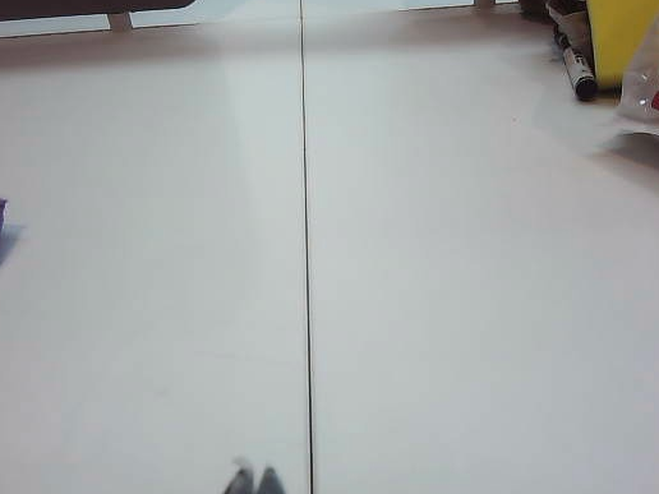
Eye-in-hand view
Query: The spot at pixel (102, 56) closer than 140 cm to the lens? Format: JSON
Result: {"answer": true}
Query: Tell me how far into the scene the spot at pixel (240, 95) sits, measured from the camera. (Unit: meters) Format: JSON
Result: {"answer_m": 0.495}
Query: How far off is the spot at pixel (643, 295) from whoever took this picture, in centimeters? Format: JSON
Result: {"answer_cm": 28.7}
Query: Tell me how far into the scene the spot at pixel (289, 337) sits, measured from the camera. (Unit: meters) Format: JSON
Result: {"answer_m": 0.272}
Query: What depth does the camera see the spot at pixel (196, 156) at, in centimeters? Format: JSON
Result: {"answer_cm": 41.4}
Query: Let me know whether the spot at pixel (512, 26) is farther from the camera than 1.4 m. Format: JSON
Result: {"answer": false}
